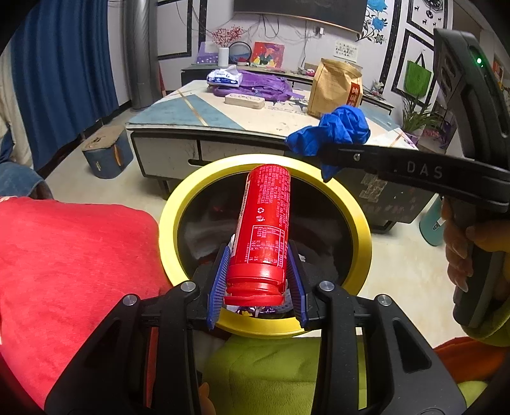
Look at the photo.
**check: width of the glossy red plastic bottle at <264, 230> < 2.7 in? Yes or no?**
Yes.

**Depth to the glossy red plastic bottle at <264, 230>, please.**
It's about 4.1 in away.

